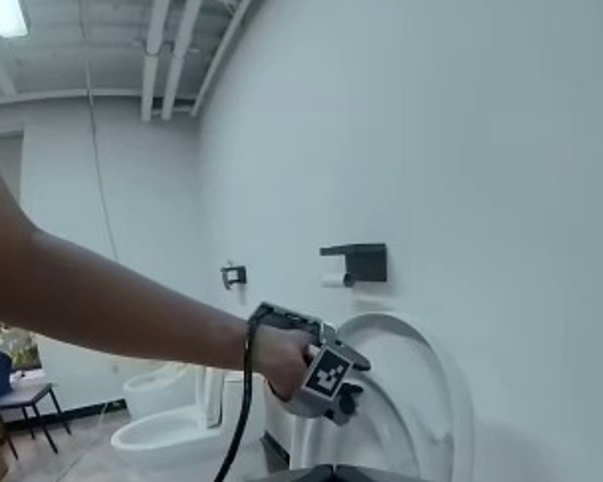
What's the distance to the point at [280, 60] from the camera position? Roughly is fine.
~134 cm

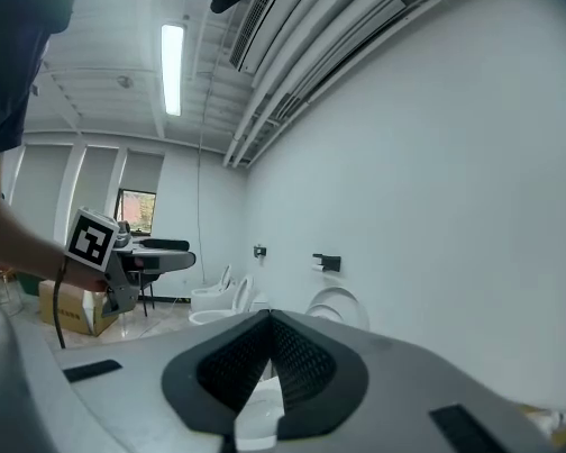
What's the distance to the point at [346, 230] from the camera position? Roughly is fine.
~106 cm

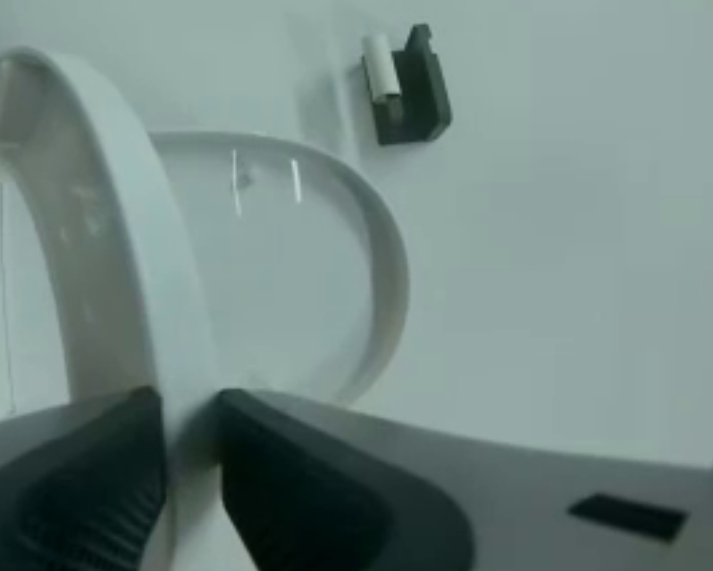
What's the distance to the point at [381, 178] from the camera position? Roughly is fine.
~71 cm

